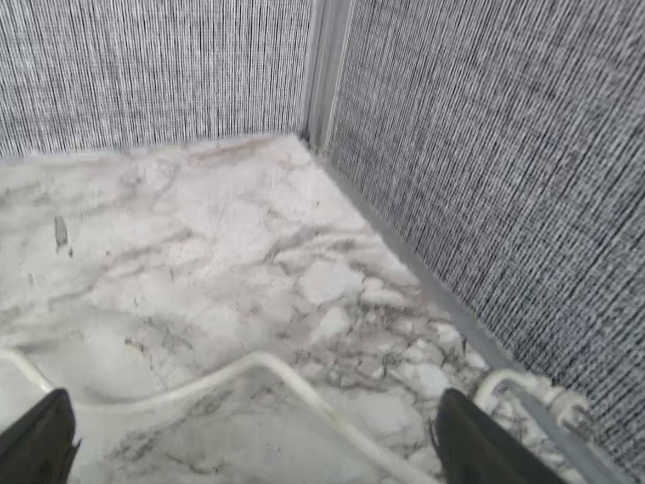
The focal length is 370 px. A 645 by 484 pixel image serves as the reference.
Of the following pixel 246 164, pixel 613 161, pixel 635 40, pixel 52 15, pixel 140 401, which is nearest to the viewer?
pixel 140 401

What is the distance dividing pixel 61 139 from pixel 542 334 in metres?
0.514

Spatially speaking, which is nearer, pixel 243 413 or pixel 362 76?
pixel 243 413

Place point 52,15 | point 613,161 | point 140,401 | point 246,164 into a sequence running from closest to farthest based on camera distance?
point 140,401 → point 613,161 → point 52,15 → point 246,164

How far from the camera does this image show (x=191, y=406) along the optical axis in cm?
22.5

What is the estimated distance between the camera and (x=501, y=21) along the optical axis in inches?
12.73

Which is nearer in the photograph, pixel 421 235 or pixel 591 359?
pixel 591 359

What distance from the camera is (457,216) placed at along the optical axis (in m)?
0.397

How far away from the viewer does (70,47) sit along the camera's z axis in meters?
0.330

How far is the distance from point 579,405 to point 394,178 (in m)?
0.260

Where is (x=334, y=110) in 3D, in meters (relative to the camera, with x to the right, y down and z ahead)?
(0.013, -0.171, 0.504)

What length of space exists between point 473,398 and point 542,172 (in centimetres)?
17.0

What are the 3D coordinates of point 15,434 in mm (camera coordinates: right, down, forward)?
(-64, 38, 70)

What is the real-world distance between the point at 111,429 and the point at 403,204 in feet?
1.209

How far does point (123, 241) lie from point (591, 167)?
370mm

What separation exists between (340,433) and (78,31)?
0.411 metres

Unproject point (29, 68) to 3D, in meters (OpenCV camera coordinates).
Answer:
(-0.304, -0.167, 0.323)

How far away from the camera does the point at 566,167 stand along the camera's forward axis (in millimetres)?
302

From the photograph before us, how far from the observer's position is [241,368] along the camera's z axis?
0.249m

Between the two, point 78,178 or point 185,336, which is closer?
point 185,336

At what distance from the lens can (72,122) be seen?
37.1 centimetres

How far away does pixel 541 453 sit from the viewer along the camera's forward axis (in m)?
0.256

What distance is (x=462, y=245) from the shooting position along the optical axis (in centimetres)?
39.9
